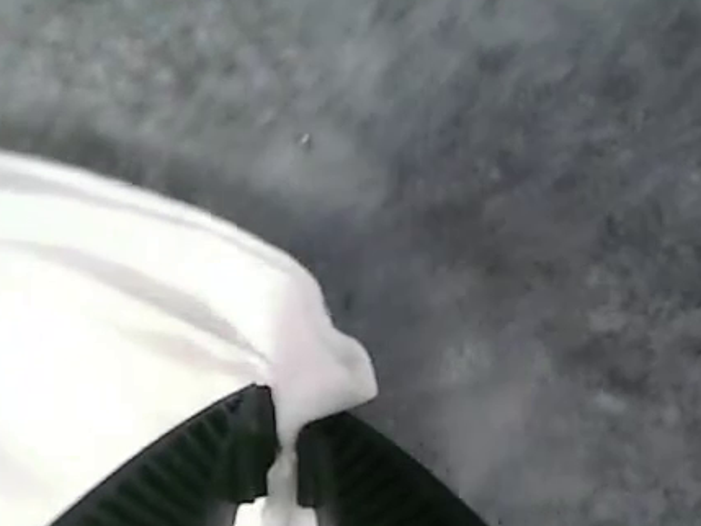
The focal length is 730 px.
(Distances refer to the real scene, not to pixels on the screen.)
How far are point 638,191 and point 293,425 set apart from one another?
72 millimetres

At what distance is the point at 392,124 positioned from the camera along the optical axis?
125mm

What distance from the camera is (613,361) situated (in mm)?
144

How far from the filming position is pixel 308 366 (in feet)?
0.41

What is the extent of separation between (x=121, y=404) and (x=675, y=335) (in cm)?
10.5

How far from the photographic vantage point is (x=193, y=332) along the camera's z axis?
13.0cm

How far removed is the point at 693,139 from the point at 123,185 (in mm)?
97

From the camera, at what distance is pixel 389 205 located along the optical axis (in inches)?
5.15

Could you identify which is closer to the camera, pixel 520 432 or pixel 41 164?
pixel 41 164

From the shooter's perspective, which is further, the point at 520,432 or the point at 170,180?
the point at 520,432

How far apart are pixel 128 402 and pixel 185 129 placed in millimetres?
52

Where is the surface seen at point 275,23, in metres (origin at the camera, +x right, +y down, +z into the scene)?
(-0.012, -0.038, 0.119)

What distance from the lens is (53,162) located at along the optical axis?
12.5 centimetres

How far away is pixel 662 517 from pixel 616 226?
6.9 cm

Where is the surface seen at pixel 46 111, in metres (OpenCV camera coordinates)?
(-0.051, -0.025, 0.124)

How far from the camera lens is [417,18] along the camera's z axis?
11.9 cm

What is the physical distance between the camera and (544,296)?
0.14m

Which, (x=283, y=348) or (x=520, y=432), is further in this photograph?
(x=520, y=432)

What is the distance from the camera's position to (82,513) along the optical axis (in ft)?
0.31

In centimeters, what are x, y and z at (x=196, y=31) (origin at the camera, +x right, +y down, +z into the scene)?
(-2.5, -3.7, 11.9)

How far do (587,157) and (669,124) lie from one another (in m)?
0.01
